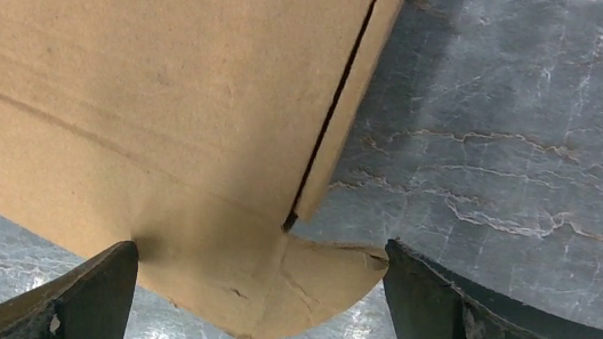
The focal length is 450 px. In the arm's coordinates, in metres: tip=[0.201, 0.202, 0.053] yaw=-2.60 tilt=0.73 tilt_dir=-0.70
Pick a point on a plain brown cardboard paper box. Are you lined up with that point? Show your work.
Plain brown cardboard paper box: pixel (153, 85)
Spot straight below the gripper: (257, 253)
Offset right in the image ≈ -0.027 m
Offset up in the image ≈ 0.055 m
Image right, in the arm's axes = (cos(yaw), sin(yaw)) = (cos(-2.60), sin(-2.60)) = (-0.857, -0.516)
Image up, in the arm's axes = (-sin(yaw), cos(yaw)) = (0.516, -0.857)
Move = offset right × image right + offset up × image up = -0.027 × (-0.857, -0.516) + 0.055 × (0.516, -0.857) = (0.052, -0.033) m
Target = tip + move = (0.201, 0.202) + (0.052, -0.033) = (0.253, 0.169) m
Distance to move = √(0.052² + (-0.033)²) = 0.062 m
Lined up (within 0.02 m)? 0.062 ≥ 0.02, so no
